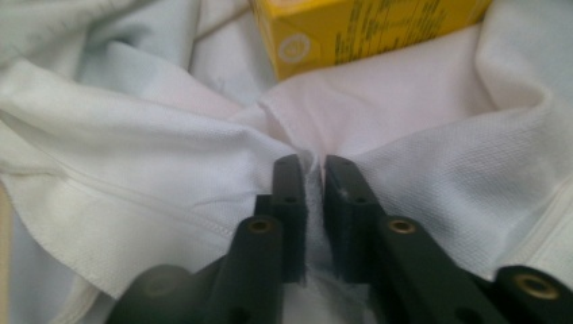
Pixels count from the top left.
Q: Measure the straight-line distance from point x=46, y=45 to point x=415, y=49.
[a] 82 mm [b] 168 mm [c] 344 mm
A: [b] 168 mm
Q: From this vantage point, how far off is point x=315, y=273?
[a] 47 mm [b] 84 mm [c] 26 mm [d] 14 mm
A: [b] 84 mm
Q: depth of point x=84, y=263
[a] 73 mm [b] 45 mm
A: [a] 73 mm
Q: Which of point x=511, y=240 and point x=415, y=49 is the camera farther from?
[a] point x=511, y=240 [b] point x=415, y=49
A: [b] point x=415, y=49
Q: How far is point x=342, y=99 located from point x=511, y=240?
[a] 117 mm [b] 195 mm [c] 71 mm
A: [c] 71 mm
Q: What's the camera's distance to point x=525, y=184?
[a] 194 mm [b] 297 mm [c] 126 mm [d] 82 mm
A: [d] 82 mm
Q: camera to point x=342, y=99 distance pls
[a] 217 mm [b] 59 mm [c] 113 mm
A: [c] 113 mm
Q: What distance is point x=46, y=45 from the camera at?
[a] 132 mm [b] 249 mm [c] 70 mm [d] 37 mm
A: [a] 132 mm
